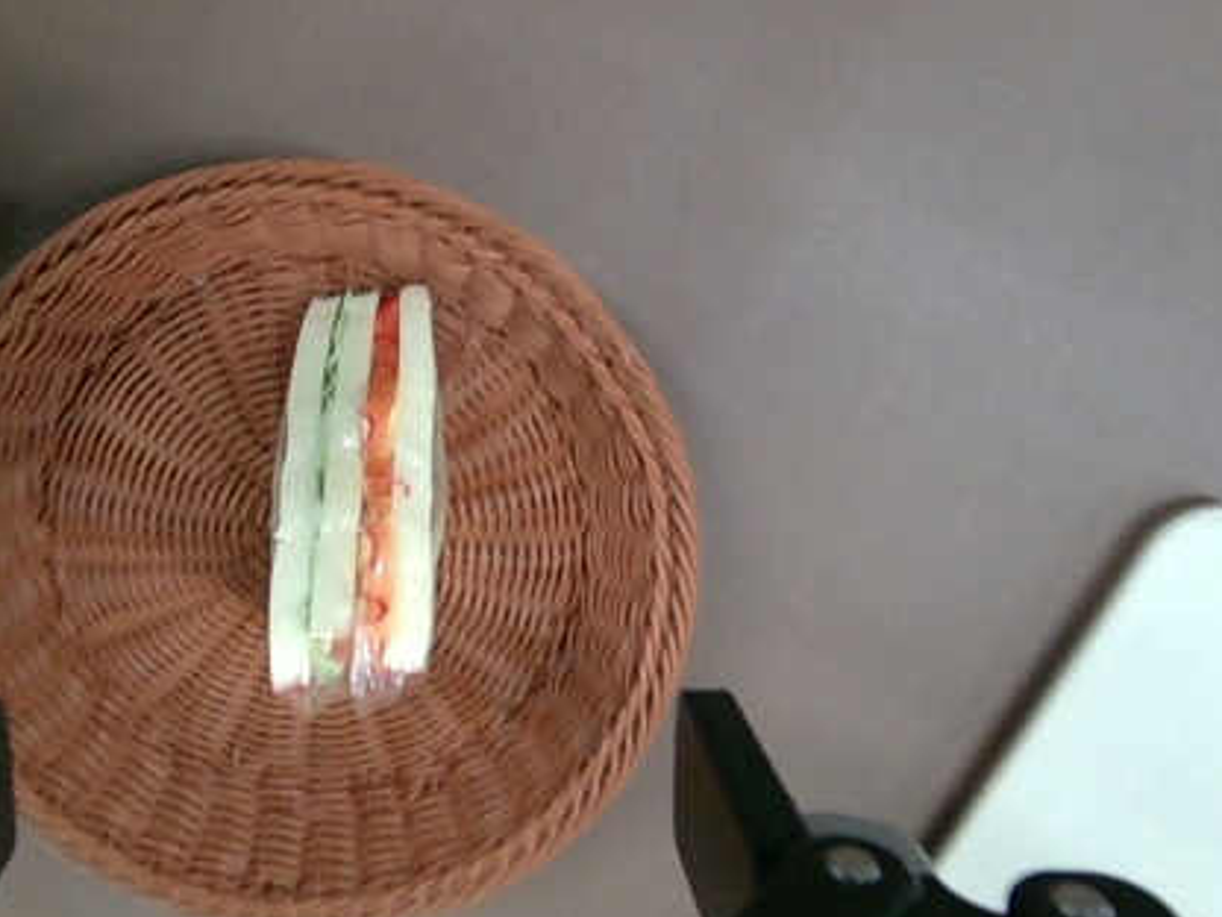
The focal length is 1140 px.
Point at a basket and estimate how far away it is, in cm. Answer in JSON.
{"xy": [71, 498], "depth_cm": 45.9}
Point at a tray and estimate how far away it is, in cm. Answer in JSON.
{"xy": [1217, 759], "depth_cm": 47.4}
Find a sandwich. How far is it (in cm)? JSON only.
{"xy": [353, 498], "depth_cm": 37.2}
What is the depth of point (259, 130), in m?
0.448
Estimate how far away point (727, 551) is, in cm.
46.8
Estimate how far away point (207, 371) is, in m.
0.448
